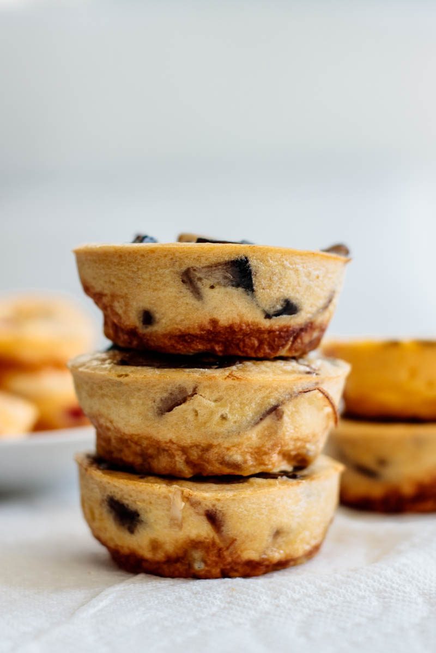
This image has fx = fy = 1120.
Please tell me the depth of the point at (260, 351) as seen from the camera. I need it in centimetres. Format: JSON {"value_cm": 28.9}
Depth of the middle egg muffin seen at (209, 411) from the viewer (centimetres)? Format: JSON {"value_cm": 28.2}
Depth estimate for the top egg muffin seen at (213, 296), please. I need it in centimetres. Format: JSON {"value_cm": 28.2}
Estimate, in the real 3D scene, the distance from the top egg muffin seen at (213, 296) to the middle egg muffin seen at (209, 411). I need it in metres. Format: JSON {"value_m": 0.029}
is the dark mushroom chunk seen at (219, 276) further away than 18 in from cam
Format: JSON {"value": false}
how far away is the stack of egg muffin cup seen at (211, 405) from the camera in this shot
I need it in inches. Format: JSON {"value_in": 11.1}
